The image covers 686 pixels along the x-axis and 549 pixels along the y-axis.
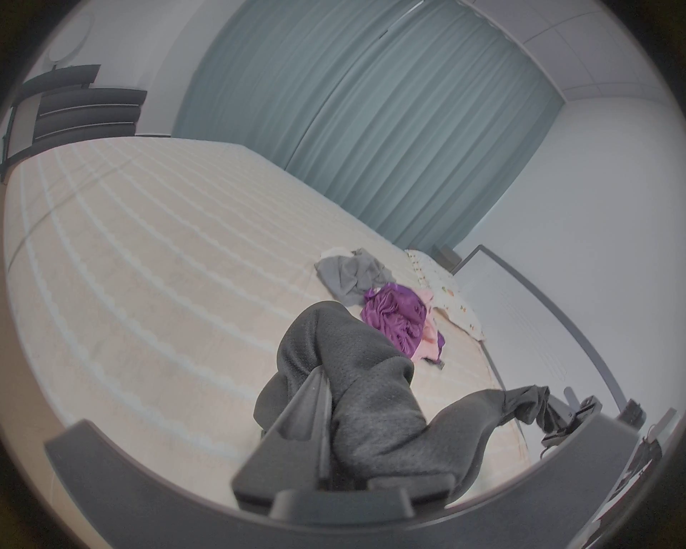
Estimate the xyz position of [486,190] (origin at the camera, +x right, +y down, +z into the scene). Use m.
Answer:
(1.311, -0.756, 1.330)

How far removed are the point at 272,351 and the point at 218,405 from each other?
4.32 inches

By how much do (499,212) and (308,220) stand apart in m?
1.603

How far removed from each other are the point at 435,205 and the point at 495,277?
2.657 feet

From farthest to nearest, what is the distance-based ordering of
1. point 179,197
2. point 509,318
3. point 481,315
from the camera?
point 481,315, point 509,318, point 179,197

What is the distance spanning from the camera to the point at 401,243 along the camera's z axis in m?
1.710

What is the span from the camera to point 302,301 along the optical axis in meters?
0.378

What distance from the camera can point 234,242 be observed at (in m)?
0.376

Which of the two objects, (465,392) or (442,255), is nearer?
(465,392)

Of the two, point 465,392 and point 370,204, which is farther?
point 370,204

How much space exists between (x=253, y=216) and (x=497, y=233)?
163.7 cm

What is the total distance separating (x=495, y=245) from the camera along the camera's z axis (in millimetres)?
1146

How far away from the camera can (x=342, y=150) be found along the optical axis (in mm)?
1353

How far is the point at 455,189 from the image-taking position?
138.4 centimetres

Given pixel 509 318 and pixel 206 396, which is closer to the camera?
pixel 206 396

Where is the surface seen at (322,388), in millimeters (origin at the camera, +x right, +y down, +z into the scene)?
(-8, 49, 71)

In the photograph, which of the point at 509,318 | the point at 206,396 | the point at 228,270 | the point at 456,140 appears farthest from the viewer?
the point at 456,140

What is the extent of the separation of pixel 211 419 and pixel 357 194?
1635 millimetres

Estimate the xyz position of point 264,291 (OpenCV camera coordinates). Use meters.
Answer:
(-0.147, 0.033, 0.334)

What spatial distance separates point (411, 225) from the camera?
1.608 metres

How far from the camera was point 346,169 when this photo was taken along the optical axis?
1.427 m

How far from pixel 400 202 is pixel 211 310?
1.593 metres

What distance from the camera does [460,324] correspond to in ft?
2.709
